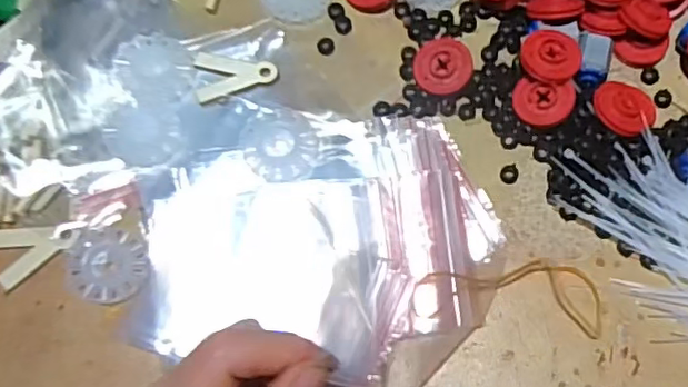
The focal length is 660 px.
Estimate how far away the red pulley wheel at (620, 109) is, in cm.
35.0
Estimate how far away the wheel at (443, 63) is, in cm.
36.4
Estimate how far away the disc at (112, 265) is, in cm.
33.6
